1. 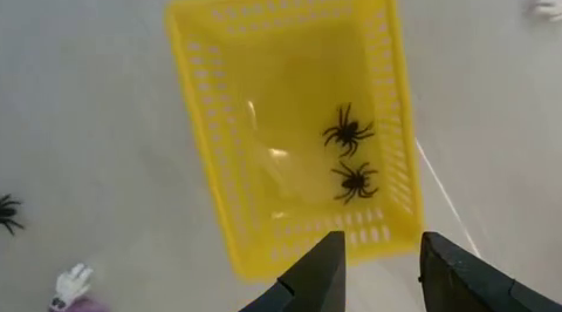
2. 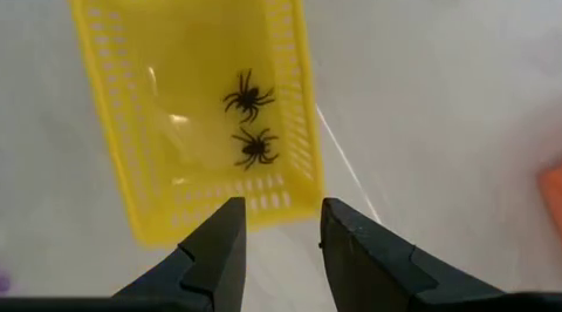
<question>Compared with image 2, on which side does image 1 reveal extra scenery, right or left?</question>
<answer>left</answer>
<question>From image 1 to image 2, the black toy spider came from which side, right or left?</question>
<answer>right</answer>
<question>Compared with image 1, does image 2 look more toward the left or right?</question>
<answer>right</answer>
